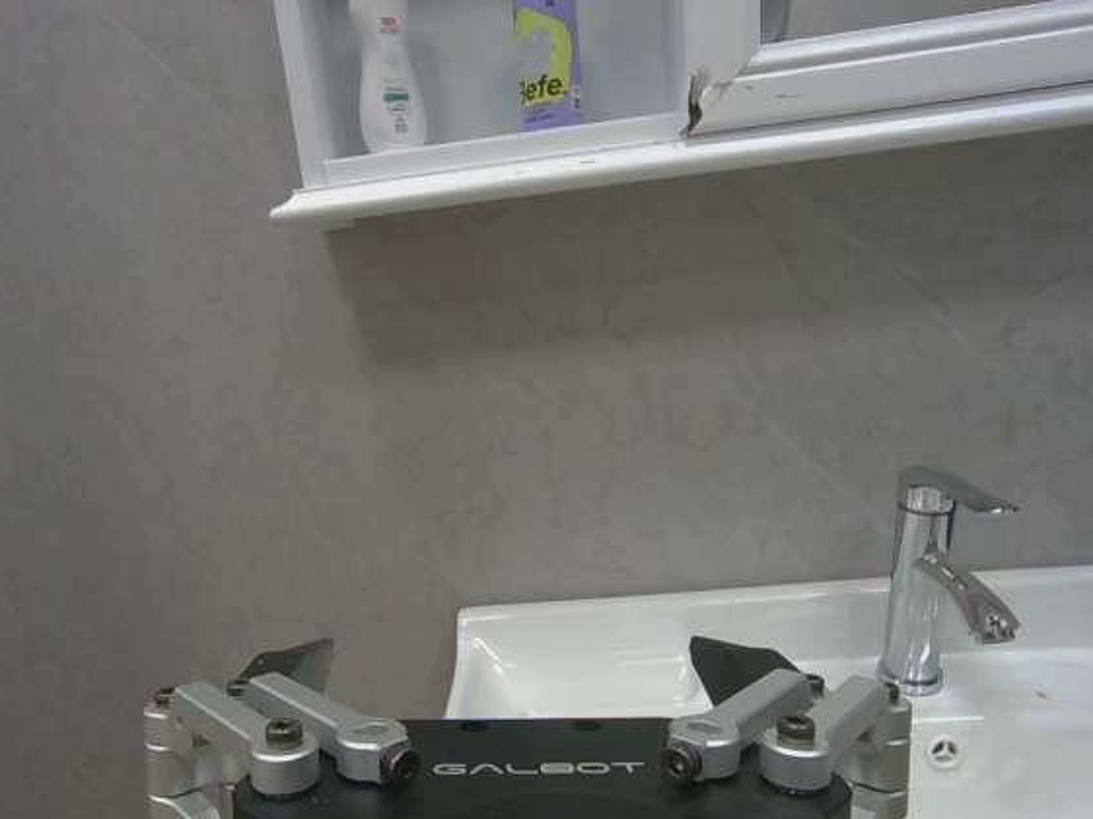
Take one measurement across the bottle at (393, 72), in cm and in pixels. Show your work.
Actual size ≈ 3.9 cm
Edge pixels: (361, 76), (414, 71)
Size in the image = √((414 - 361)² + (76 - 71)²) = 53 px
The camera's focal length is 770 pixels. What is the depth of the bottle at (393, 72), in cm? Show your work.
Depth = focal length · actual size / size in the image = 770 · 3.9 / 53 = 56.7 cm
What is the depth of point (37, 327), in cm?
71.4
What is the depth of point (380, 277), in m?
0.669
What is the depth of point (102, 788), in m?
0.856
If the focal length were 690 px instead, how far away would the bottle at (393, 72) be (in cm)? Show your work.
Depth = focal length · actual size / size in the image = 690 · 3.9 / 53 = 50.8 cm
